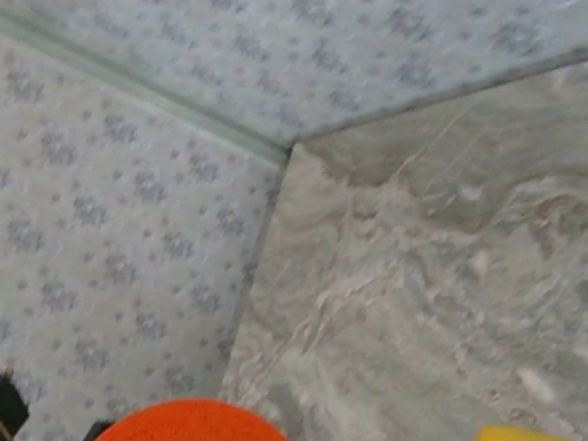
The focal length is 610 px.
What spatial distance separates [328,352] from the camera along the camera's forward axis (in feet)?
2.039

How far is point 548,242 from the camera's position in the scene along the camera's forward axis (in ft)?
1.521

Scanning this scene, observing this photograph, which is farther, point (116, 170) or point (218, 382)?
point (218, 382)

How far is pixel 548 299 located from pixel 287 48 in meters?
0.353

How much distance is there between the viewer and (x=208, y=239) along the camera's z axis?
2.778 feet

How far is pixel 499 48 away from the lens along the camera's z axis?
0.537 meters

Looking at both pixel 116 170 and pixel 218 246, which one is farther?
pixel 218 246

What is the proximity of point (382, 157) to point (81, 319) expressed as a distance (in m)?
0.422

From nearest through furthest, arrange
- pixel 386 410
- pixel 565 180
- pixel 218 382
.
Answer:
1. pixel 565 180
2. pixel 386 410
3. pixel 218 382

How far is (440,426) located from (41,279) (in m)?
0.500

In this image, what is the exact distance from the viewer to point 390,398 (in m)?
0.531

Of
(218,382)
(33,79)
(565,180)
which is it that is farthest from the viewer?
(218,382)

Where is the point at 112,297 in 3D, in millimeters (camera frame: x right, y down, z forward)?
(-238, 101, 770)

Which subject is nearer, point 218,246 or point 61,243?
point 61,243

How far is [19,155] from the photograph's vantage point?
0.716 m

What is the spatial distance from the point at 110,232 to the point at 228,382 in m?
0.247

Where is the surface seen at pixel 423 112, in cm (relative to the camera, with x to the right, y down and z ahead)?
(13.1, -11.1, 64.2)

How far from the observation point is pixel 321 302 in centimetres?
66.6

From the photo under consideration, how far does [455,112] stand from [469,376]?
0.256m

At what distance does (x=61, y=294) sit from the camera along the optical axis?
0.735 m

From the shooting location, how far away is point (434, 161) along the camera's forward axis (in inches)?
23.64

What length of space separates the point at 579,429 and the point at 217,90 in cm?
56.4

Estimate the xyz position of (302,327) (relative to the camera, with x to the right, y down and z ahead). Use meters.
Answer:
(0.008, 0.119, 0.676)
